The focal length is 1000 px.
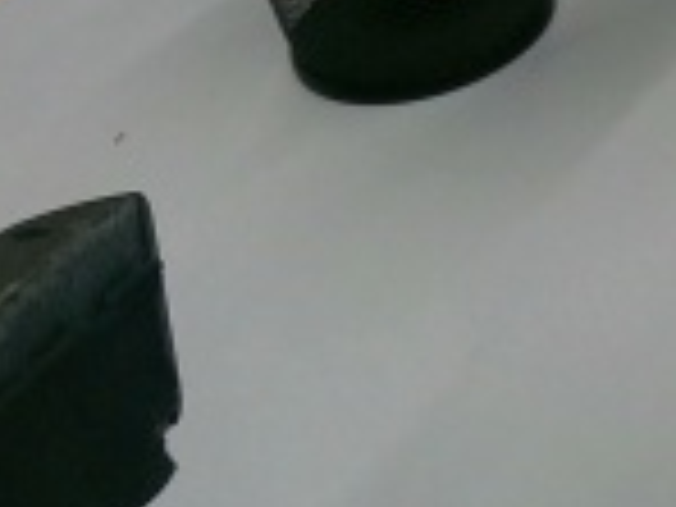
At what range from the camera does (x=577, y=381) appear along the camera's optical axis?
189mm

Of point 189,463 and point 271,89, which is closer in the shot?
point 189,463

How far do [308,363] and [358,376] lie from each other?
0.044 feet

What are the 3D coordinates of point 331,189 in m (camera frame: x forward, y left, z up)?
(0.265, 0.000, 0.017)

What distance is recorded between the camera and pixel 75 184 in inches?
12.13

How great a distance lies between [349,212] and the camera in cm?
25.6

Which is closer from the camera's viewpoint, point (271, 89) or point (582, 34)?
point (582, 34)

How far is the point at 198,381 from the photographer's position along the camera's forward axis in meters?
0.227

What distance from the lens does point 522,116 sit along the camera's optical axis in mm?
263

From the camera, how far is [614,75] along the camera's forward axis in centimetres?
26.4

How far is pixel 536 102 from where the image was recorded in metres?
0.266

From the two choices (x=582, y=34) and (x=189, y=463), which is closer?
(x=189, y=463)

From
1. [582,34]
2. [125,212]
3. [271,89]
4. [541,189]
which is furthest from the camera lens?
[271,89]

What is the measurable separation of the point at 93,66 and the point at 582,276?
0.215 m

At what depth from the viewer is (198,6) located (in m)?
0.378

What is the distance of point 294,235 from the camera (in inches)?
10.06

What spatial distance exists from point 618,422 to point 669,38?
136 millimetres

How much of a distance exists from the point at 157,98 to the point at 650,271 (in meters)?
0.185

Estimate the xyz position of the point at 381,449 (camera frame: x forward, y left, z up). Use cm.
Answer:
(19.4, -0.9, -3.8)

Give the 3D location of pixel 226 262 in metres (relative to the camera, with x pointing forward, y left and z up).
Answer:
(0.256, 0.026, -0.002)

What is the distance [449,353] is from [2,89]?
0.228 m

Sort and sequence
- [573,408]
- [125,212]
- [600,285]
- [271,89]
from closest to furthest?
[125,212] < [573,408] < [600,285] < [271,89]

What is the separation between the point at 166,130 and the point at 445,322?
0.442ft
